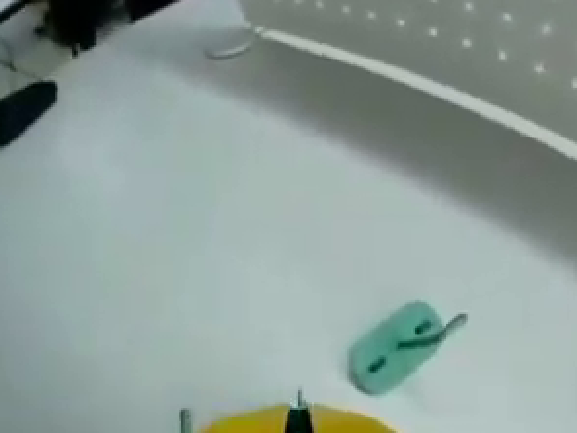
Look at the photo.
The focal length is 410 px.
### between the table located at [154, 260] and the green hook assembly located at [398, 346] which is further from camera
The table sits farther back.

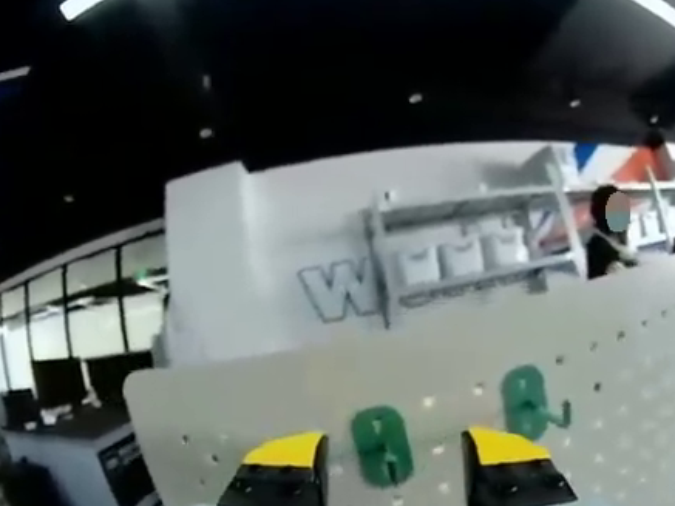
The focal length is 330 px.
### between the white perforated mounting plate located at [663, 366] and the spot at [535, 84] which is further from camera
The spot at [535, 84] sits farther back.

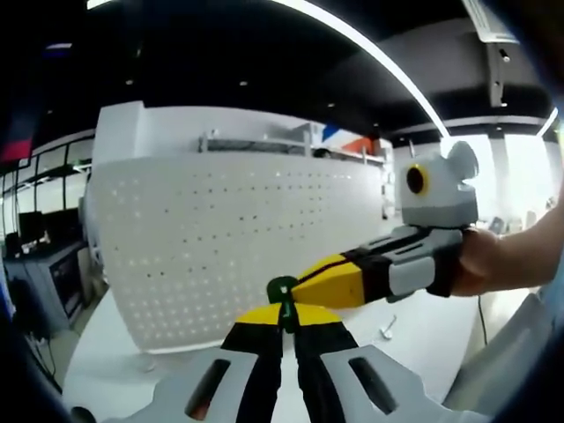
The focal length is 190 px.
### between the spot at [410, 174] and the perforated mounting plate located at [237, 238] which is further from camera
The perforated mounting plate located at [237, 238] sits farther back.

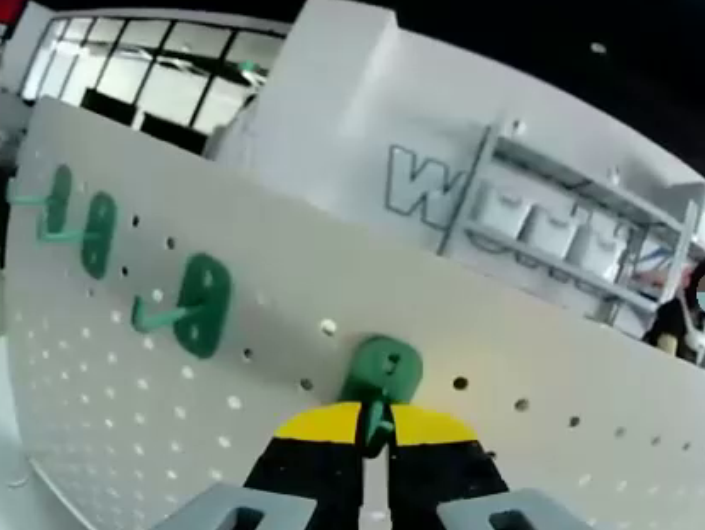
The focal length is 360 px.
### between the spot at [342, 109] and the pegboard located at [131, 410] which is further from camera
The spot at [342, 109] sits farther back.

